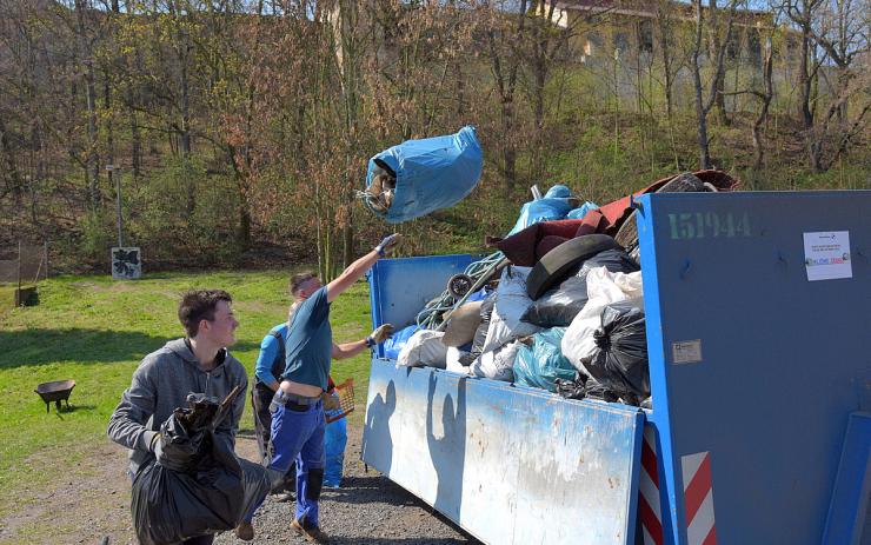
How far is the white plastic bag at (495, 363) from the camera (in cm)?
448.4
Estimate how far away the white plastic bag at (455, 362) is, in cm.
513.7
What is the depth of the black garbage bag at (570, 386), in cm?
381.0
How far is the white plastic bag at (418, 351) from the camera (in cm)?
543.4
